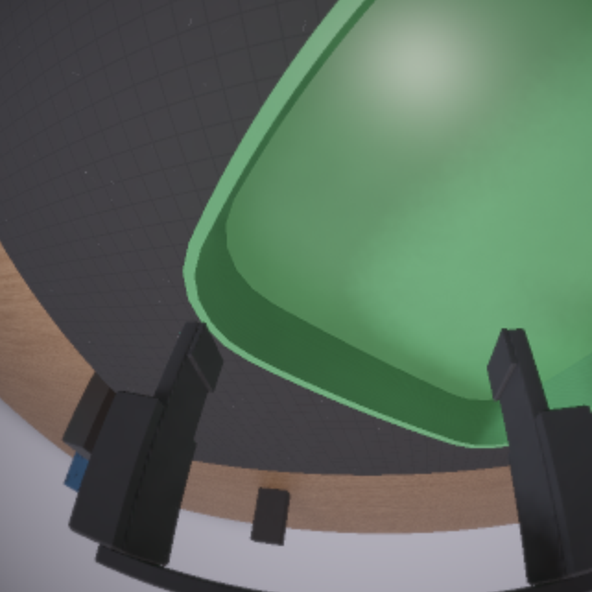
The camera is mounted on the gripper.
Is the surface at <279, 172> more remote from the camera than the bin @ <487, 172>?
Yes
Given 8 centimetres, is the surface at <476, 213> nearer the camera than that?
No
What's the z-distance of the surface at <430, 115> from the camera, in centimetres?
14.8 centimetres
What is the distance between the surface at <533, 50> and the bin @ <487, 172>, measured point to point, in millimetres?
68 millimetres
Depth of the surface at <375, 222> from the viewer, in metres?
0.196 metres
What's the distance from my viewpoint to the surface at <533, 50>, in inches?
4.4 inches
